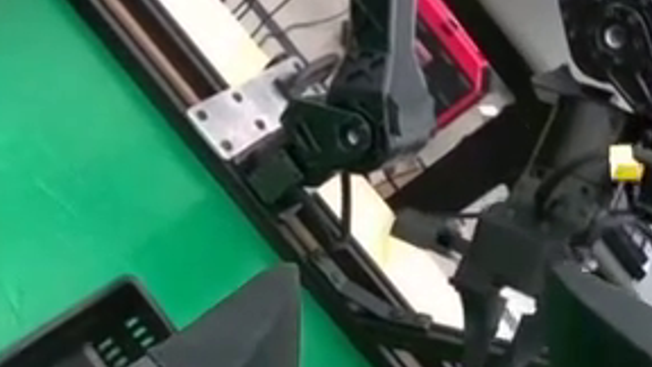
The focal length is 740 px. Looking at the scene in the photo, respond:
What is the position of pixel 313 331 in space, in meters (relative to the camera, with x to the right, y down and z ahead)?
(-0.009, 0.112, 0.557)

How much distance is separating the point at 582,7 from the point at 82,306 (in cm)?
32.3

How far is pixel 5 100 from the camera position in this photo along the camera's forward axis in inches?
19.05

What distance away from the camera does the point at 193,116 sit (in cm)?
57.3

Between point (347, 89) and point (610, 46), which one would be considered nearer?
point (610, 46)

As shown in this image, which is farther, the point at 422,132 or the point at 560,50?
the point at 560,50

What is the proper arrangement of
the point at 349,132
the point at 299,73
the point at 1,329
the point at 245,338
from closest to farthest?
the point at 245,338 < the point at 1,329 < the point at 349,132 < the point at 299,73

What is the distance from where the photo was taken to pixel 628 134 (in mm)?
436

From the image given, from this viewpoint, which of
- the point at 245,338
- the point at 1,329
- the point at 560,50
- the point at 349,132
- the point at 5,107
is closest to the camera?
the point at 245,338

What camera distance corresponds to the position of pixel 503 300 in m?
0.459

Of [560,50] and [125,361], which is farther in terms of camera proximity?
[560,50]

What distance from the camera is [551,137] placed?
0.449 metres

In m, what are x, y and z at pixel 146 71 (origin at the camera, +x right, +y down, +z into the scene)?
(-0.139, -0.087, 0.575)

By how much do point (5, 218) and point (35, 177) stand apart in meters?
0.039

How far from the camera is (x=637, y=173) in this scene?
421 millimetres

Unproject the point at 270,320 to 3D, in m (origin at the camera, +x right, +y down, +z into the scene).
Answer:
(-0.006, 0.016, 0.087)

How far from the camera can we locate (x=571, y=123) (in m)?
0.442

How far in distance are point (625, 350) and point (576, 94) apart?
15.56 inches

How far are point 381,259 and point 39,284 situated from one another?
309 millimetres

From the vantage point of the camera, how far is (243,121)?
0.610m

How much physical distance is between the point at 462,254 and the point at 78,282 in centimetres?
23.6

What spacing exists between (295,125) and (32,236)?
0.201 metres

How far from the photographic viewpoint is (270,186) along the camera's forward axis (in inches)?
22.54
